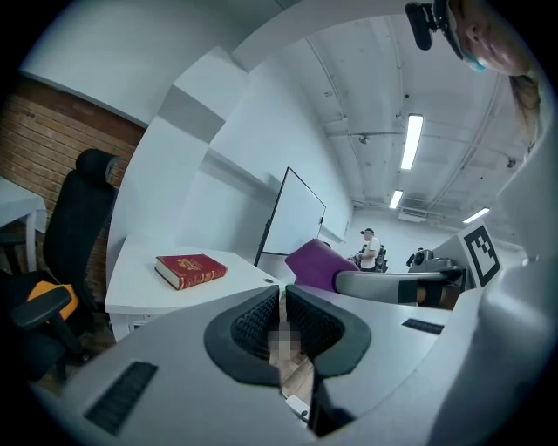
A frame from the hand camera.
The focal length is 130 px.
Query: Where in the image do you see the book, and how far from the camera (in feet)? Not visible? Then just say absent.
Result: 190,270, 1.4 feet
